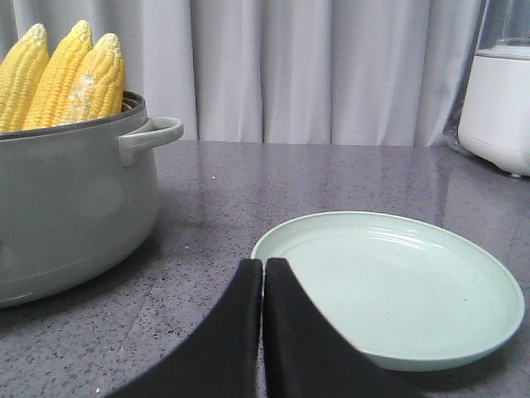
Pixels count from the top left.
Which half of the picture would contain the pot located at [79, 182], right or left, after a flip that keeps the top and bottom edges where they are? Right.
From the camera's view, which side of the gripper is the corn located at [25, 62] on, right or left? Left.
